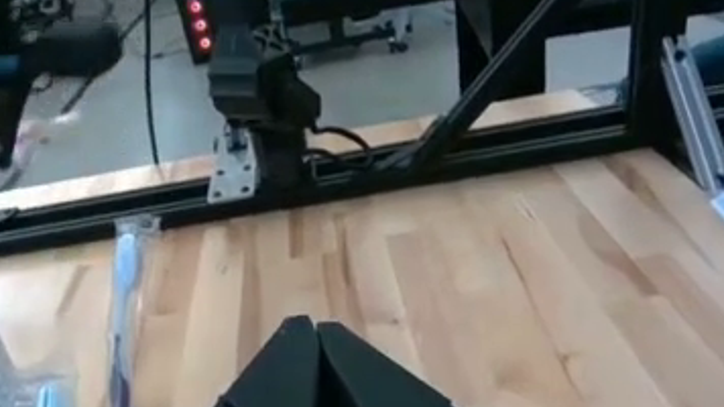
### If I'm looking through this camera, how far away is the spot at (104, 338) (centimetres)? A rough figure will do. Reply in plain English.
The spot at (104, 338) sits about 52cm away.

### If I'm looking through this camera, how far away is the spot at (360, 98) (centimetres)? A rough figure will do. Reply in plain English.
The spot at (360, 98) sits about 310cm away.

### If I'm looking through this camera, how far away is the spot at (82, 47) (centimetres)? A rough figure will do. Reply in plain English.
The spot at (82, 47) sits about 38cm away.

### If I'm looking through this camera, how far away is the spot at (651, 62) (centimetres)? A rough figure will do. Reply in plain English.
The spot at (651, 62) sits about 66cm away.

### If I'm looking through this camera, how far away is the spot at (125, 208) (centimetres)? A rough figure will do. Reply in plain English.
The spot at (125, 208) sits about 70cm away.

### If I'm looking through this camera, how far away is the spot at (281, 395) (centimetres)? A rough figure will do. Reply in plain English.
The spot at (281, 395) sits about 8cm away.

